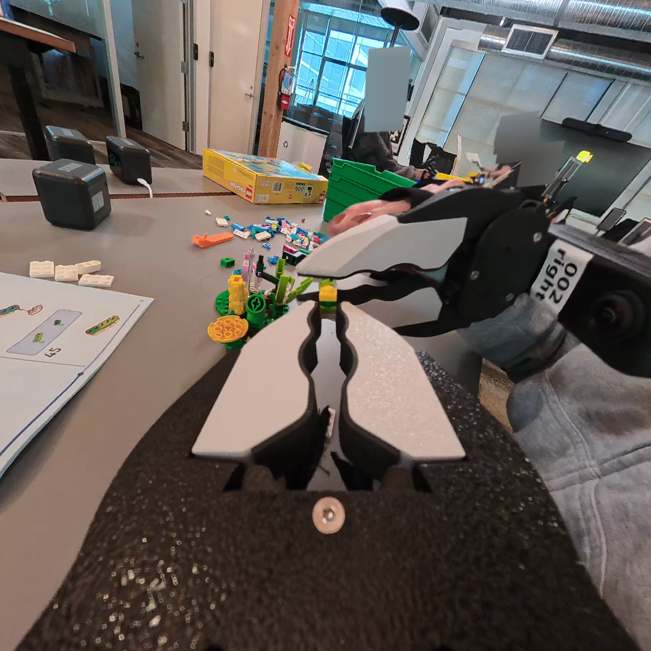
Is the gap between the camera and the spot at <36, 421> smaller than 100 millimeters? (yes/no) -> no
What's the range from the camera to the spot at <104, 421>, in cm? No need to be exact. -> Roughly 17 centimeters from the viewpoint.
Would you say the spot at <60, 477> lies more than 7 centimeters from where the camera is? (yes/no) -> yes
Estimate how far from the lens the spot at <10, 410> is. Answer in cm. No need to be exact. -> Around 16 centimeters.
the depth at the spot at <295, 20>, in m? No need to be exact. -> Its depth is about 2.84 meters.
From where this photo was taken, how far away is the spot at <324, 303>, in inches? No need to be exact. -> Somewhere near 5 inches.
